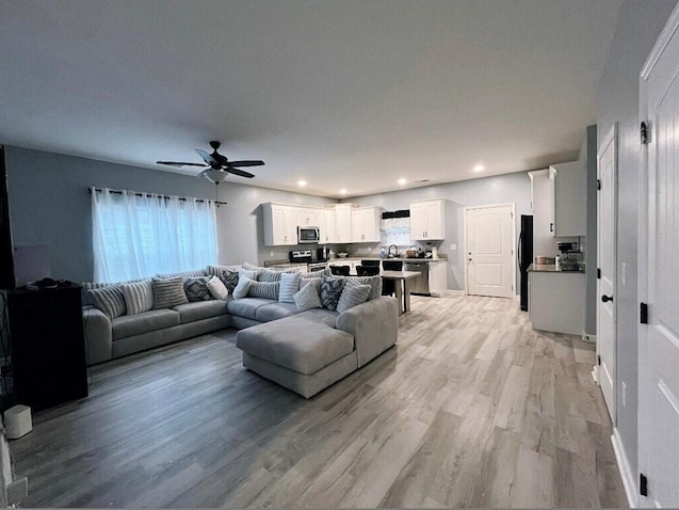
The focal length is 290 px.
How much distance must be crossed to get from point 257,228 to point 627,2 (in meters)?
6.12

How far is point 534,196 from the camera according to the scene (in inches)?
189

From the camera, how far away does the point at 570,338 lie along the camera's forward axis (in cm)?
368

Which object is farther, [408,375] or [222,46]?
[408,375]

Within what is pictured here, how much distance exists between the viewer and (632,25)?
151 centimetres

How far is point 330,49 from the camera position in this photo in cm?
200

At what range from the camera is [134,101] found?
8.58 ft

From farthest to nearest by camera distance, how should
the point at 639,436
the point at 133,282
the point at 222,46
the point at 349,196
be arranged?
1. the point at 349,196
2. the point at 133,282
3. the point at 222,46
4. the point at 639,436

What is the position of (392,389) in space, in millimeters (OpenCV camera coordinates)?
(480, 1218, 2616)

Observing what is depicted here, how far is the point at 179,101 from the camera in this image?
8.69ft

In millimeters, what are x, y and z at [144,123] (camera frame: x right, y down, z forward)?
(-2075, -1399, 3076)

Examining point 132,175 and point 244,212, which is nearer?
point 132,175

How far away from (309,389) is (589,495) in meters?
1.86

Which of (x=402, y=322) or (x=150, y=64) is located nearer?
(x=150, y=64)

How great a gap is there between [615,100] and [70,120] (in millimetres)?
4704

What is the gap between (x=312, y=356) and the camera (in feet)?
8.20

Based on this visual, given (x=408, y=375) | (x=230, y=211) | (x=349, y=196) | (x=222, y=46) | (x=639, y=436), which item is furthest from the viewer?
(x=349, y=196)

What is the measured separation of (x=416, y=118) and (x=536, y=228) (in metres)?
3.11

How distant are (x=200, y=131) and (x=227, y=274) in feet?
8.63

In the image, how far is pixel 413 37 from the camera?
1906 mm

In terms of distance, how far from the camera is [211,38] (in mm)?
1868

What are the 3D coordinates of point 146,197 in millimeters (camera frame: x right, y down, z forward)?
(-3163, -933, 4739)

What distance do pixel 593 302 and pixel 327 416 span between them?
342cm
